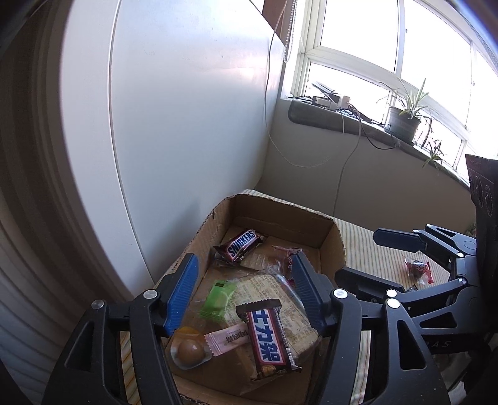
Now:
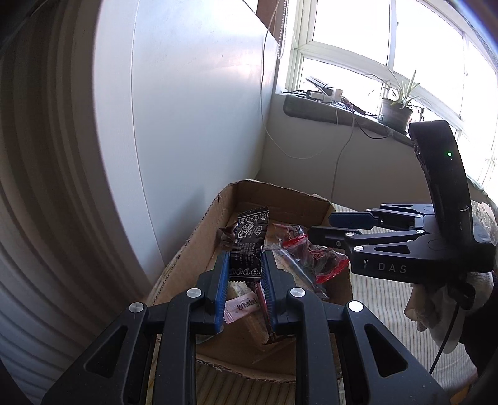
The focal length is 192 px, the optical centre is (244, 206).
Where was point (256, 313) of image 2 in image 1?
[246, 345]
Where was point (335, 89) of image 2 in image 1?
[342, 96]
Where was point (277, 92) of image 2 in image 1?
[282, 97]
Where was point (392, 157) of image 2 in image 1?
[398, 168]
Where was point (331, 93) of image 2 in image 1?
[337, 100]
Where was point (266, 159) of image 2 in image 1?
[268, 166]
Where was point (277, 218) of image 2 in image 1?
[276, 235]
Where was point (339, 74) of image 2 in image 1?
[346, 81]
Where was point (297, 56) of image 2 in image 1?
[304, 61]
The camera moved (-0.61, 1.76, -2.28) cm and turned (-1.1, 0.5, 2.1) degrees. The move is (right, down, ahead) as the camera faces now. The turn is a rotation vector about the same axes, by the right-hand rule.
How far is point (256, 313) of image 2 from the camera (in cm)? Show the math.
In image 1: (246, 345)
Lens distortion: too large to triangulate
Depth by eye: about 15.4 cm
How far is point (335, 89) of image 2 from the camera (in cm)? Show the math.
In image 1: (342, 96)
Lens distortion: too large to triangulate
Depth by eye: about 56.9 cm
